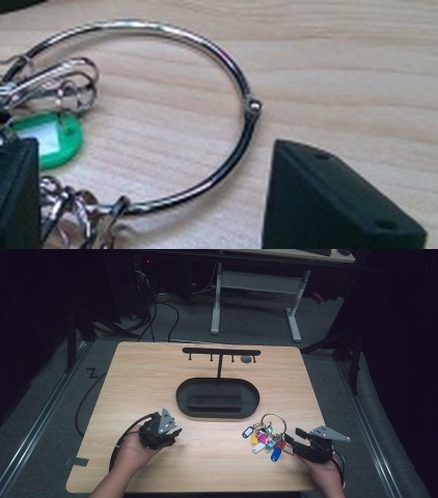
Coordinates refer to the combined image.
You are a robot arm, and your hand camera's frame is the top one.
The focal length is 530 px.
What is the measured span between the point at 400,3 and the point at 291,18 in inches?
1.59

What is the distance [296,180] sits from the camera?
0.307ft

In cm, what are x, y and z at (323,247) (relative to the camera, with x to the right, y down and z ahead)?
(1.6, 1.9, 8.5)

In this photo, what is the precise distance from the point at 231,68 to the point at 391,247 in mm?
118

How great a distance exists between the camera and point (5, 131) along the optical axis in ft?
0.504

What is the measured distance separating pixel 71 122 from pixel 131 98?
24 millimetres

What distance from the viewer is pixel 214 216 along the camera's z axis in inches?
5.92

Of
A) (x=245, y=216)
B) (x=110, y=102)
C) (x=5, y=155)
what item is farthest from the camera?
(x=110, y=102)

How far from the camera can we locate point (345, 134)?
17.2cm

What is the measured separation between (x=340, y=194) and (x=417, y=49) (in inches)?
5.12

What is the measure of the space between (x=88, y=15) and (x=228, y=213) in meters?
0.107

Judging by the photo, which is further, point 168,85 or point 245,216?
point 168,85

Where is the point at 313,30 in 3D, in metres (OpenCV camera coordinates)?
(0.033, -0.034, 0.206)

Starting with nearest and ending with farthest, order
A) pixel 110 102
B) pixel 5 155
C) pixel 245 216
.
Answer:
pixel 5 155, pixel 245 216, pixel 110 102

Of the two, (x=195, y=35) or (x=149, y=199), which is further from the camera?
(x=195, y=35)

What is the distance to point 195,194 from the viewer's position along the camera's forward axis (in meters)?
0.146

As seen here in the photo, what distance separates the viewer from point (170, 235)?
0.476ft

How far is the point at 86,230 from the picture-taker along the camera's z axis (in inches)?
5.17

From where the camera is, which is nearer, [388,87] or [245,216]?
[245,216]

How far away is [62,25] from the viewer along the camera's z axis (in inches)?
8.12

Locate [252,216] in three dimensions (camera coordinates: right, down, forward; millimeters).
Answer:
(9, 26, 151)

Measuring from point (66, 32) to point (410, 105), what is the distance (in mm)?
120

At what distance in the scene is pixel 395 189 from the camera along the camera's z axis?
0.160 metres
